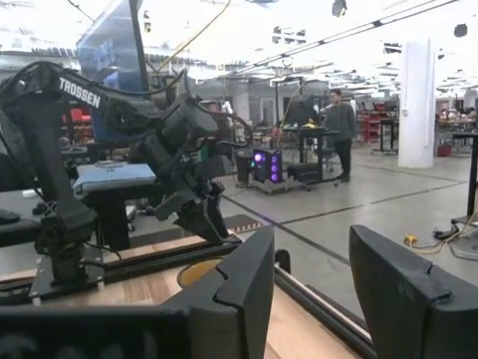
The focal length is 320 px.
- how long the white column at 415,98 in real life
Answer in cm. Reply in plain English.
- The real-world length of the white column at 415,98 comes to approximately 224.3 centimeters.
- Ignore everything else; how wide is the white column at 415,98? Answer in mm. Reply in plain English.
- The white column at 415,98 is roughly 580 millimeters across.
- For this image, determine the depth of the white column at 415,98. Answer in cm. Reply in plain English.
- The estimated depth of the white column at 415,98 from the camera is 580.6 centimeters.
